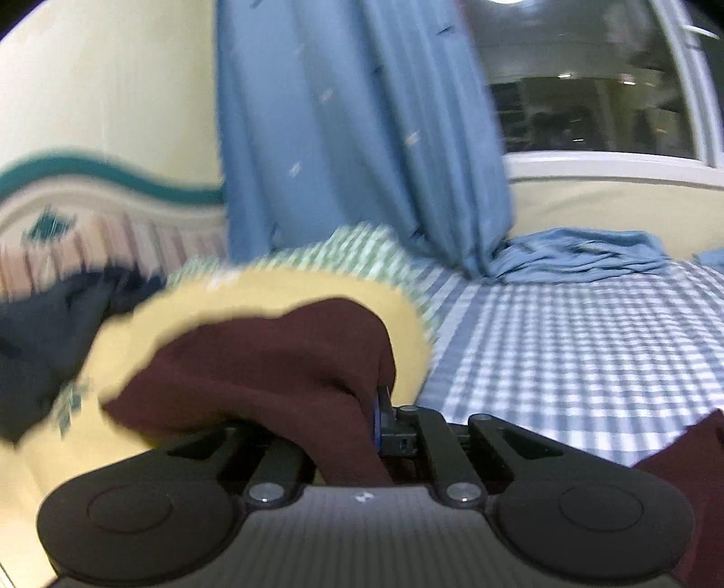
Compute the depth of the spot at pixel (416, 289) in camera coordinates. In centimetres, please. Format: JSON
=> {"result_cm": 51}
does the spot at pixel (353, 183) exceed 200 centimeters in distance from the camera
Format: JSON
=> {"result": false}
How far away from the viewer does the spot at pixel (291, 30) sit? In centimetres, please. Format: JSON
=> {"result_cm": 81}
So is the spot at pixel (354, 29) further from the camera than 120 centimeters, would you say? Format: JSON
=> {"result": false}
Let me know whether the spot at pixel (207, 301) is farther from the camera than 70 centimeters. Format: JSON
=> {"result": false}
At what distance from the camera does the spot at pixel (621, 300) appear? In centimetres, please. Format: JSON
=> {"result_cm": 53}
